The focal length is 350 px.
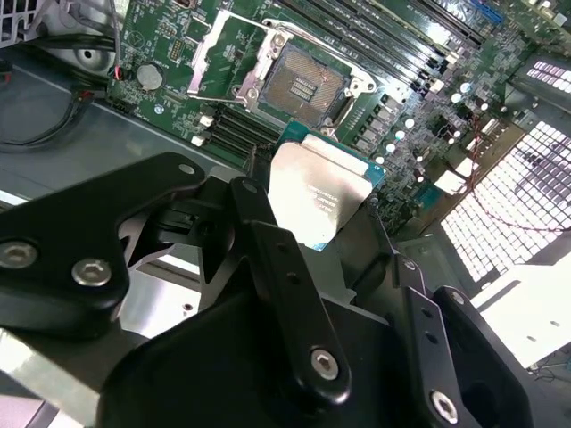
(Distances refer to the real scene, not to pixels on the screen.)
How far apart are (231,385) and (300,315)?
19 millimetres

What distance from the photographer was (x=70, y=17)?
0.277 m

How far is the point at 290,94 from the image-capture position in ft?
0.955

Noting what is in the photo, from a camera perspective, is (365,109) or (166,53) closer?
(166,53)

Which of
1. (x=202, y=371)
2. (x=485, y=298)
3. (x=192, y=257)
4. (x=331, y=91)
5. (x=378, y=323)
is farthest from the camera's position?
(x=331, y=91)

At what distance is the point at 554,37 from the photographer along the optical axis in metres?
0.221

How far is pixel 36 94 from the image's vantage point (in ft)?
0.868

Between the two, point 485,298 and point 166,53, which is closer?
point 485,298

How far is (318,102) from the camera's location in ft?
0.968

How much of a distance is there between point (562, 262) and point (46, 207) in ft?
0.805

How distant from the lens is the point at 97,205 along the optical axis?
80mm

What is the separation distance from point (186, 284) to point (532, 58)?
0.305 meters

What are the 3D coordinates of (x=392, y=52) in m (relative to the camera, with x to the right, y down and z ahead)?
(0.083, -0.123, 0.272)

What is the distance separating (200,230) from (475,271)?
0.234 meters

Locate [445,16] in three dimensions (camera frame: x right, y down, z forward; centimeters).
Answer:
(11.9, -14.3, 25.7)

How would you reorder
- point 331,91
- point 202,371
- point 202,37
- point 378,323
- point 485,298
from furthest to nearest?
point 331,91 > point 202,37 > point 485,298 > point 378,323 > point 202,371

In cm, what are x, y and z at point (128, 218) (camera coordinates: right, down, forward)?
(-3.6, 0.2, 8.2)

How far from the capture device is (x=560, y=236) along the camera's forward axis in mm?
216

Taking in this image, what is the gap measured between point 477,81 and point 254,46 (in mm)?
183

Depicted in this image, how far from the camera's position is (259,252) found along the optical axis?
0.280ft

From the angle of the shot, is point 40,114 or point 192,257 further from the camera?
point 40,114

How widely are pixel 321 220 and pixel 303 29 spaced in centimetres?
17.4

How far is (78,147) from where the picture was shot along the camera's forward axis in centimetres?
24.4
